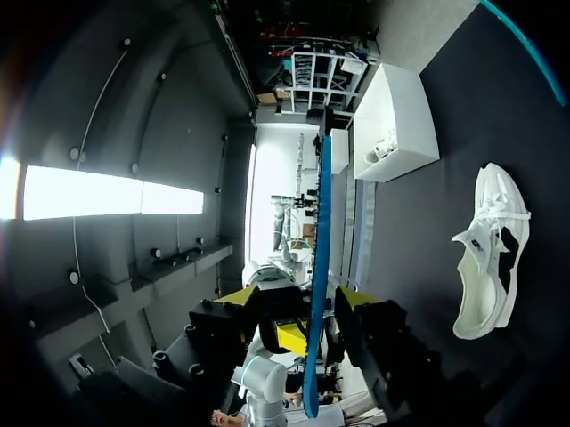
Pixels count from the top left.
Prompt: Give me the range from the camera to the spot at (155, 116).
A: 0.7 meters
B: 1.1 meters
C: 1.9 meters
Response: C

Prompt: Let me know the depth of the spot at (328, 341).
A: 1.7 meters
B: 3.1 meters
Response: A

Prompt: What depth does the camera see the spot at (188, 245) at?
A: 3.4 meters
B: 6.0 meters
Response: A

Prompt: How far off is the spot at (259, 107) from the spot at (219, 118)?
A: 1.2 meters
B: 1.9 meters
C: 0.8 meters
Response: A

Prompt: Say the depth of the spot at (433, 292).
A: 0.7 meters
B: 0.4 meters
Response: B

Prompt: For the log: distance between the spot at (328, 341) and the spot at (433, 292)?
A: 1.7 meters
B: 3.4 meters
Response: A

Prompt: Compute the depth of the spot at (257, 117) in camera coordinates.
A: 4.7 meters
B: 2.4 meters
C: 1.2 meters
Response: A

